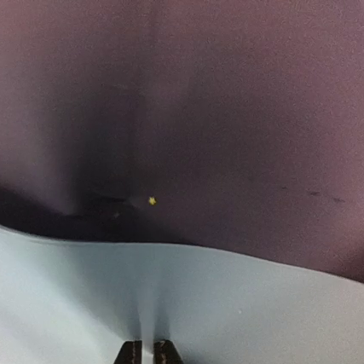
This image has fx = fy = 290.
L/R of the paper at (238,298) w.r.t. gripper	Right.
